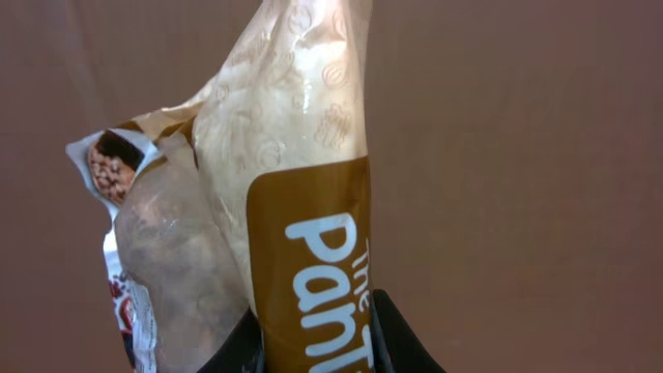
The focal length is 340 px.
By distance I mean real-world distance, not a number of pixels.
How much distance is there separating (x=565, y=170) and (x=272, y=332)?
0.949 ft

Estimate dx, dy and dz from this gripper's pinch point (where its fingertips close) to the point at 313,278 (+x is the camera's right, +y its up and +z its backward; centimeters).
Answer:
(-0.3, 1.6, 2.8)

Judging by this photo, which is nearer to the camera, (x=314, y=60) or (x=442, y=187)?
(x=314, y=60)

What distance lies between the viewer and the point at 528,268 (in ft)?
1.10

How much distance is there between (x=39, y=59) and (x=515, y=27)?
29.8cm

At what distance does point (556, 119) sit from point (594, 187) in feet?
0.27

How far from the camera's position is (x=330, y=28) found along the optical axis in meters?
0.07

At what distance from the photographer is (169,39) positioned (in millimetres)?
205

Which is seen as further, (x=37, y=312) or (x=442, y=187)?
(x=37, y=312)

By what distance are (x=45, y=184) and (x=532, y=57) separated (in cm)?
36.3

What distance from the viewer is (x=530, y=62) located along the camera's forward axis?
0.22 m

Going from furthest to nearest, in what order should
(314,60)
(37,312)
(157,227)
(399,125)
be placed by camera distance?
1. (37,312)
2. (399,125)
3. (157,227)
4. (314,60)

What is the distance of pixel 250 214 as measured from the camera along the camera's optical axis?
0.07m

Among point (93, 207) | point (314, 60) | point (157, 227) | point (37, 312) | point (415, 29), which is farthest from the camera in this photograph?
point (37, 312)

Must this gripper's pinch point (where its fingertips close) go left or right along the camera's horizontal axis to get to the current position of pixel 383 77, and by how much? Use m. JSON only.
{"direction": "right", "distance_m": 0.037}

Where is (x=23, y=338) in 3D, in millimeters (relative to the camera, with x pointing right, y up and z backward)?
(-323, -162, -353)

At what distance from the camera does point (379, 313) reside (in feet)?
0.25

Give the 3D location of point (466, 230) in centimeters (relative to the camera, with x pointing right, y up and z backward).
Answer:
(12.4, -4.1, -30.1)

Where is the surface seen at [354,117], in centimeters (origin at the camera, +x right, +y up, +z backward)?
(0.5, 1.4, -6.8)

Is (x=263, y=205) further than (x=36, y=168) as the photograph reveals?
No

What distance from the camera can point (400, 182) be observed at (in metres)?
0.27

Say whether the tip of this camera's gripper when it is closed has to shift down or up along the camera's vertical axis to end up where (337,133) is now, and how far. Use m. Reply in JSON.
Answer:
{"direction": "up", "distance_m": 0.045}

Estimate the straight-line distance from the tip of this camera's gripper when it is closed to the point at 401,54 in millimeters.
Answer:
176

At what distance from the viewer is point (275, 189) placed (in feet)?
0.21

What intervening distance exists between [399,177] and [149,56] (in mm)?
193

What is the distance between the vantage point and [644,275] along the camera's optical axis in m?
0.35
